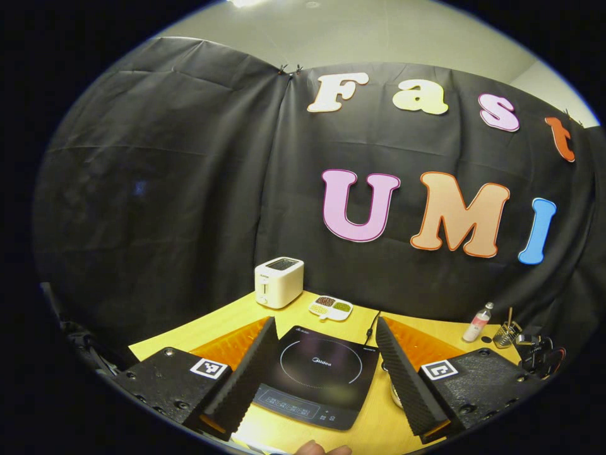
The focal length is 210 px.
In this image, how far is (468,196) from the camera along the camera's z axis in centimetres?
50.8

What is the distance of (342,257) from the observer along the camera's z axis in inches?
30.55

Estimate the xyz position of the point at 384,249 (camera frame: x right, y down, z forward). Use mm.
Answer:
(296, 93, 688)

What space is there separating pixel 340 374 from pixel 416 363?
38.3cm

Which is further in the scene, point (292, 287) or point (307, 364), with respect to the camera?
point (292, 287)

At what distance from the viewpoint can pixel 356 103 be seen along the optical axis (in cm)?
72.9

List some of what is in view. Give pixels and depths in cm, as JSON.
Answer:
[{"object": "induction cooktop", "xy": [314, 377], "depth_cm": 31.3}]

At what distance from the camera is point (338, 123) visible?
776 millimetres

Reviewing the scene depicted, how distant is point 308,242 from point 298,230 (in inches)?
3.02

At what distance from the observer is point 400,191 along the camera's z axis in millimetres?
646

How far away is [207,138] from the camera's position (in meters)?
0.696

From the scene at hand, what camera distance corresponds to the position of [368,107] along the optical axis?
700mm

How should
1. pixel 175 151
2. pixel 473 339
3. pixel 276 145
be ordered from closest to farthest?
pixel 473 339, pixel 175 151, pixel 276 145

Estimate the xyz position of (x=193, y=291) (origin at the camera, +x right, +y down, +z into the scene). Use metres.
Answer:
(-0.465, 0.292, 0.717)

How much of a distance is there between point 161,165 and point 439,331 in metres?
1.224

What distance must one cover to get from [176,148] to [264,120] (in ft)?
1.624

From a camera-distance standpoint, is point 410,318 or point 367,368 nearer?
point 367,368

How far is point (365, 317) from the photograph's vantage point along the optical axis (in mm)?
660
